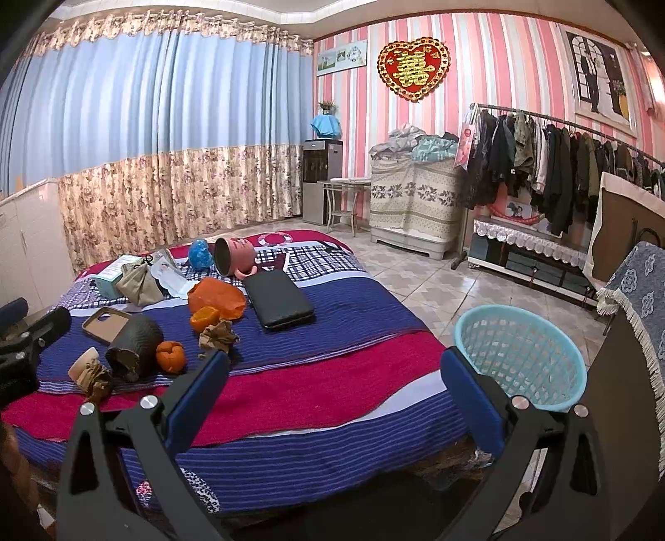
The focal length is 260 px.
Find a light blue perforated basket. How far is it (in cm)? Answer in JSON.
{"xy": [509, 344], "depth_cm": 40.3}
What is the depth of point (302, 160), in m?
2.905
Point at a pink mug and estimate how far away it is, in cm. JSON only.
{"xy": [234, 254], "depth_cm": 45.2}
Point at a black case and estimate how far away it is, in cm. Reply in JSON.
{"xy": [280, 305], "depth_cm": 37.1}
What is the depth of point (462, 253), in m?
2.034
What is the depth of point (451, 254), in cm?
206.8
